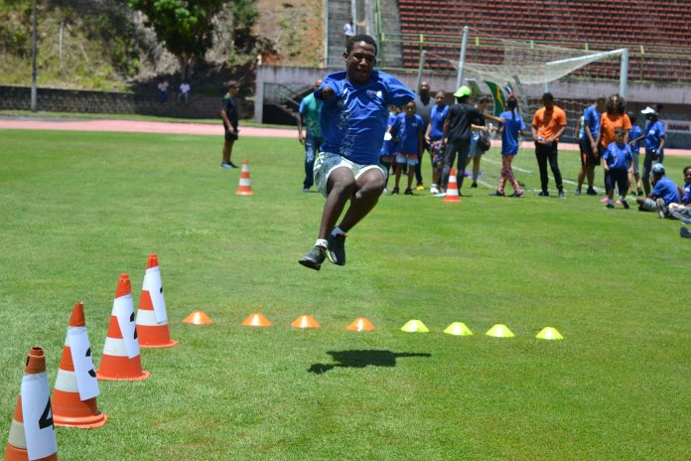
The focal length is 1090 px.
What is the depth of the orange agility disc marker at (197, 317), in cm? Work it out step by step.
Edge pixels: (182, 321), (212, 321)
Real size across the line of sight ≈ 23.6 cm
Size in the image = 212 − 182 = 30 px
Distance = focal length × real size / size in the image = 1090 × 23.6 / 30 = 857.5 cm
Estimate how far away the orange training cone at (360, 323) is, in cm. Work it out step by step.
Edge pixels: (346, 326), (374, 326)
Real size across the line of sight ≈ 22.2 cm
Size in the image = 374 − 346 = 28 px
Distance = focal length × real size / size in the image = 1090 × 22.2 / 28 = 864.2 cm
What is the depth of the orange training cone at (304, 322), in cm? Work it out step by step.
Edge pixels: (291, 324), (320, 324)
Real size across the line of sight ≈ 22.9 cm
Size in the image = 320 − 291 = 29 px
Distance = focal length × real size / size in the image = 1090 × 22.9 / 29 = 860.7 cm
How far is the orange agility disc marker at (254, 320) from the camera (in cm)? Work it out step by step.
Edge pixels: (242, 323), (271, 323)
Real size across the line of sight ≈ 23.2 cm
Size in the image = 271 − 242 = 29 px
Distance = focal length × real size / size in the image = 1090 × 23.2 / 29 = 872.0 cm
